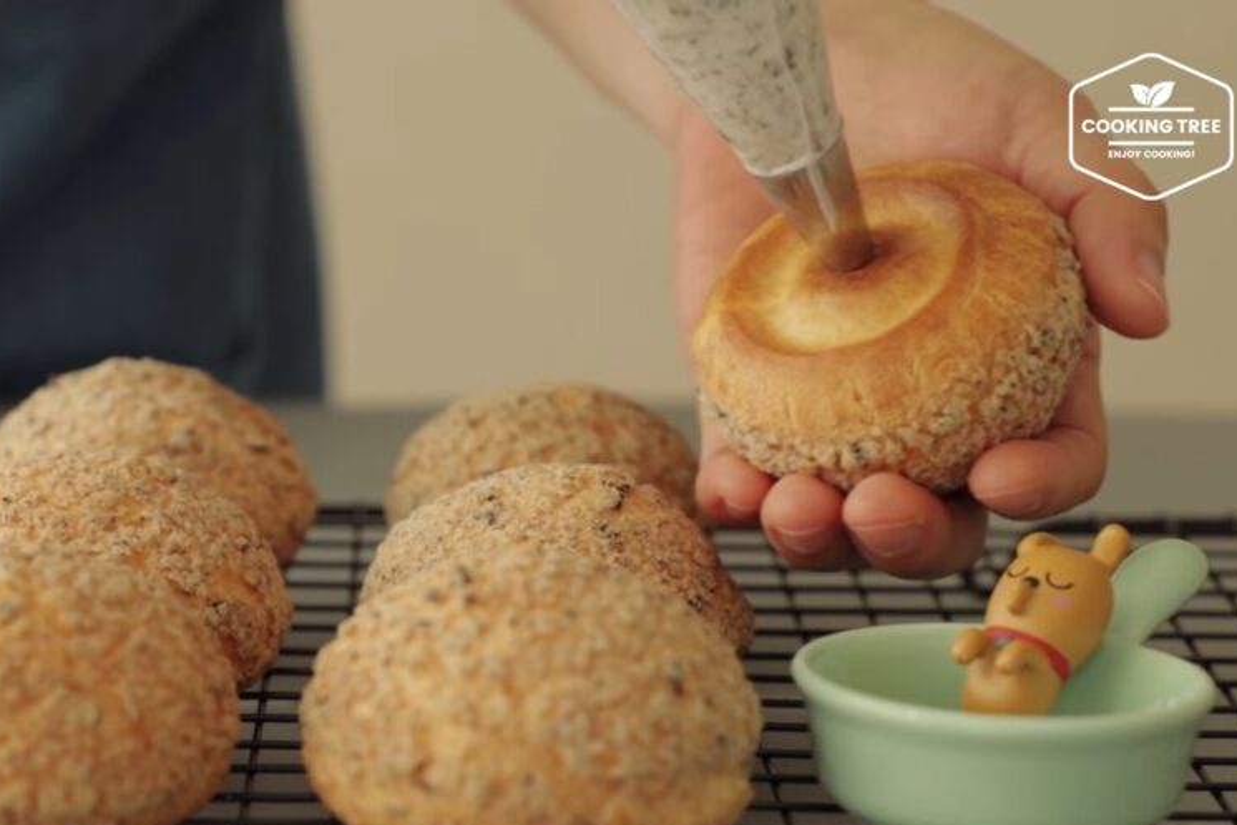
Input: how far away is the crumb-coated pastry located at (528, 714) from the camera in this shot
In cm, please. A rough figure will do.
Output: 55
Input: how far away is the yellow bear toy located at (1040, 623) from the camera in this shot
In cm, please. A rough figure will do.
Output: 59
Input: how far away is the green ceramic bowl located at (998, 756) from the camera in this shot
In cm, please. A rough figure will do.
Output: 56
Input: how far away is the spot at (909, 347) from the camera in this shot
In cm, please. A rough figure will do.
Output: 65
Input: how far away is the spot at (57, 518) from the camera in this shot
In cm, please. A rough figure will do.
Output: 64
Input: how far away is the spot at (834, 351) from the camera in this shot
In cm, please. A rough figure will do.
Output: 66
